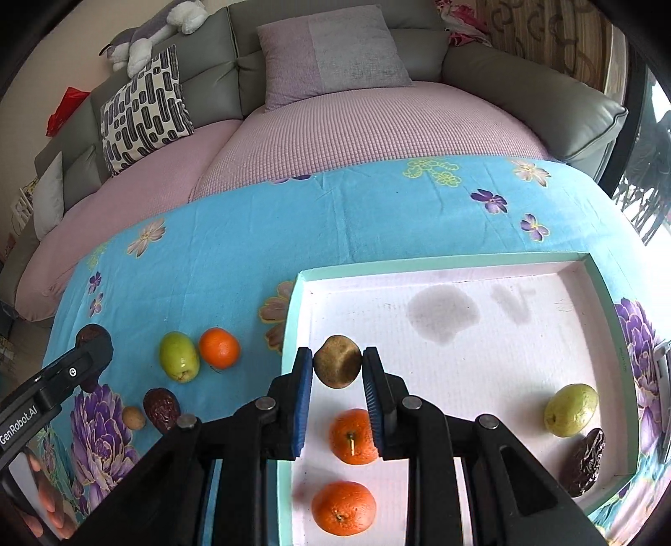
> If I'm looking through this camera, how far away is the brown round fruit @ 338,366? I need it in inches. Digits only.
5
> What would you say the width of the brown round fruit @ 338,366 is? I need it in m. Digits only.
0.02
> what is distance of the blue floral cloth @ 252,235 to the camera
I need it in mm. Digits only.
285
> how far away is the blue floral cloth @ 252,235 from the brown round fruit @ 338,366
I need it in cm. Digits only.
22
